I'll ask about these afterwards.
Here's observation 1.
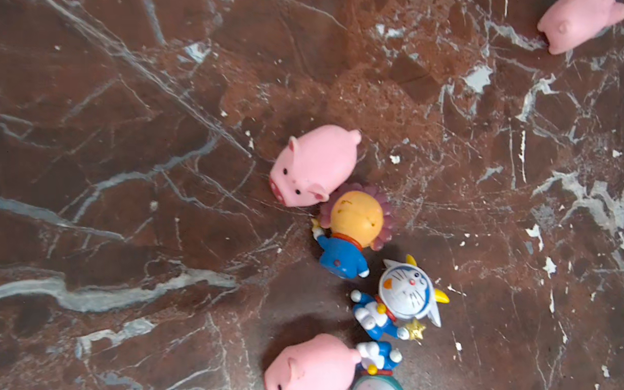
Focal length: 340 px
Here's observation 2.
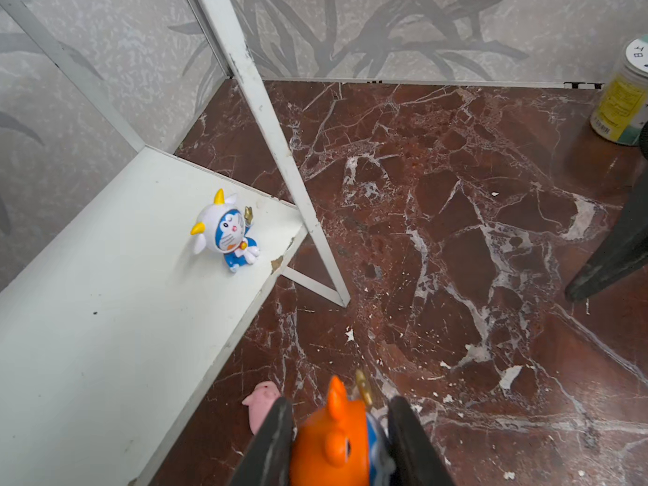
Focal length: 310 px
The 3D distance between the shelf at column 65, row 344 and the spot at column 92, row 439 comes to 0.07 meters.
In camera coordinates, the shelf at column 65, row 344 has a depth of 0.23 meters.
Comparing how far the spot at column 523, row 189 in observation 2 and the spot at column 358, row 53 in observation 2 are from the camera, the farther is the spot at column 358, row 53 in observation 2.
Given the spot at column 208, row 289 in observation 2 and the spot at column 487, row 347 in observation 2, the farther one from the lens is the spot at column 487, row 347 in observation 2.
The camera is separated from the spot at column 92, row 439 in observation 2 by 0.19 meters.
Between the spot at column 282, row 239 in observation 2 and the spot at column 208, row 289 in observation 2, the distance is 0.06 meters.
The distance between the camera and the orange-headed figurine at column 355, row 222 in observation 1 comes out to 0.17 meters.
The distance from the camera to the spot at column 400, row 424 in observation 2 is 0.08 meters.
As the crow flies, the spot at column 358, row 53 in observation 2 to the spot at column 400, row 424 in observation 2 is 0.64 meters.
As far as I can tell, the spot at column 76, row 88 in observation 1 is 0.17 meters from the camera.
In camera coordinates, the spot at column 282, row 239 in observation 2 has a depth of 0.22 meters.
